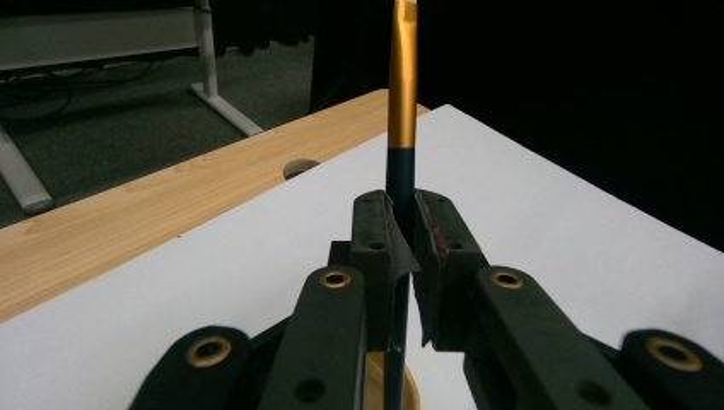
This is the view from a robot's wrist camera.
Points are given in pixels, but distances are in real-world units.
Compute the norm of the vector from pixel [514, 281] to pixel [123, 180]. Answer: Close to 142 cm.
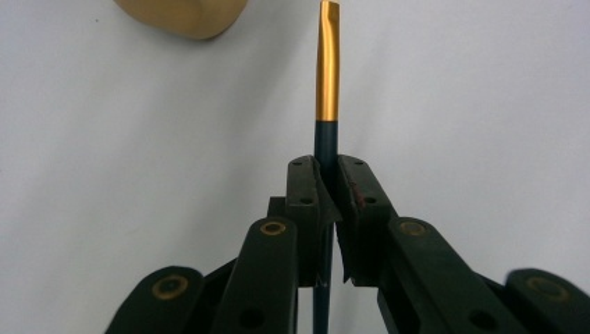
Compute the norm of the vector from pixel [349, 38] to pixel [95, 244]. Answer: Close to 16 cm.
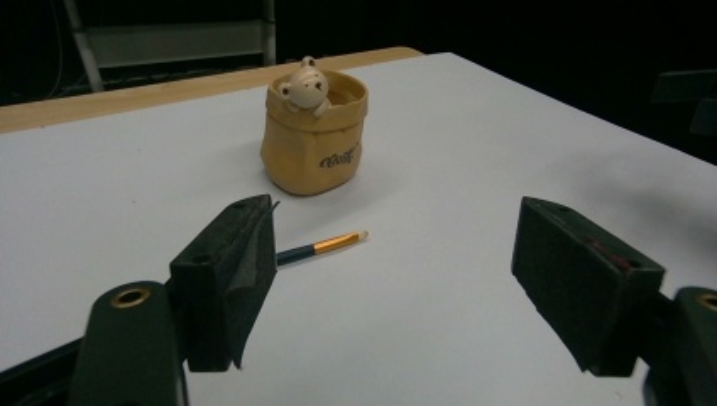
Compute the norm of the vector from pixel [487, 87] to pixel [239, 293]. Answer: Close to 56 cm.
